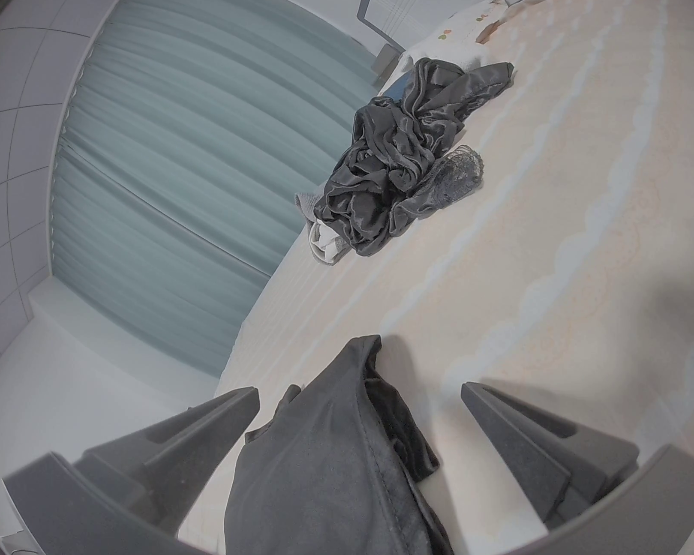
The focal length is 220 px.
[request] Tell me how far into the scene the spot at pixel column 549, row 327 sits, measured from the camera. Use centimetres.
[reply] 7.3 cm
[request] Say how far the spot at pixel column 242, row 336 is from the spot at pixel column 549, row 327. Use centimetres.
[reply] 125.7 cm
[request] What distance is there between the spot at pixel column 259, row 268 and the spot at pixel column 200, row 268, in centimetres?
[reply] 50.4 cm
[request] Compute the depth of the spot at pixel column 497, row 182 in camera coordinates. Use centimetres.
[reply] 14.0 cm
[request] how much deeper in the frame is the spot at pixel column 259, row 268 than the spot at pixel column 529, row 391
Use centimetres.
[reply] 157.2 cm
